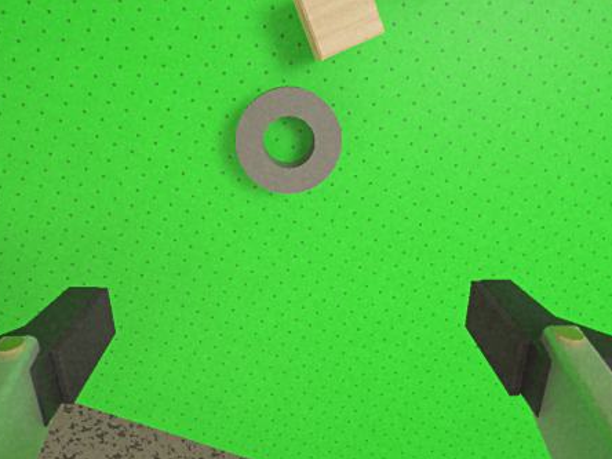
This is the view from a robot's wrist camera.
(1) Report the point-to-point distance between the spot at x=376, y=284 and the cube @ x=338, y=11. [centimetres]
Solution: Approximately 18.7cm.
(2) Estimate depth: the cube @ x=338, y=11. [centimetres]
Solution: About 23.2cm from the camera.
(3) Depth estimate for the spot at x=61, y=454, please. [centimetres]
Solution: 48.1cm, roughly.
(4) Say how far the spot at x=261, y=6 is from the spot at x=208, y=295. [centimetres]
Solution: About 19.6cm, straight-line.
